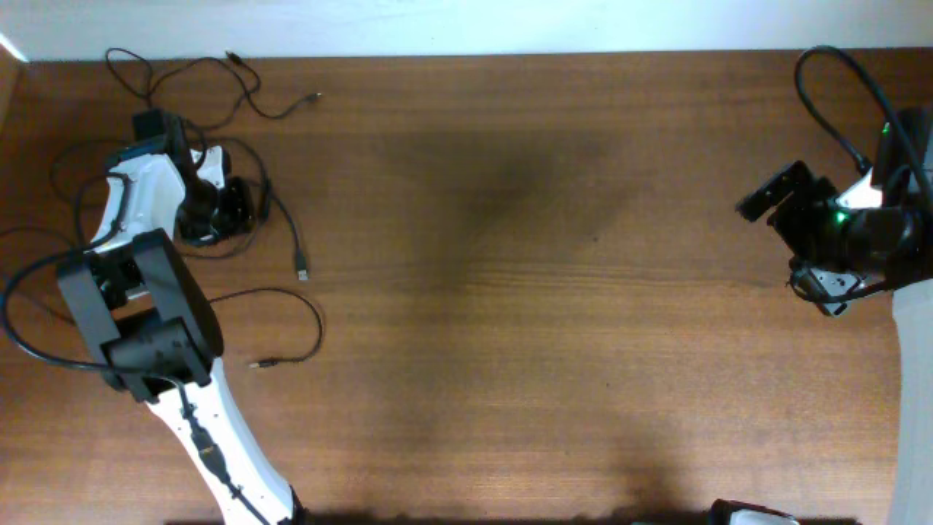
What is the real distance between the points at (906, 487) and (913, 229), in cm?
16.5
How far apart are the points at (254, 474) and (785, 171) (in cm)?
58.0
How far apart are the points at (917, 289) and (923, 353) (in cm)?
4.1
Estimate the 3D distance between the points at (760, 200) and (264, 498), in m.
0.557
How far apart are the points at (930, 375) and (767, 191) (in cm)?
23.8
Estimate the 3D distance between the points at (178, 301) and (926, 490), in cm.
55.4
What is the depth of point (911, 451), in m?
0.420
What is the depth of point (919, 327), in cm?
42.9
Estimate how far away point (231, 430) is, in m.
0.626
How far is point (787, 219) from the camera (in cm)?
59.3
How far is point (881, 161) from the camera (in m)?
0.518
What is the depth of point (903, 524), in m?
0.407
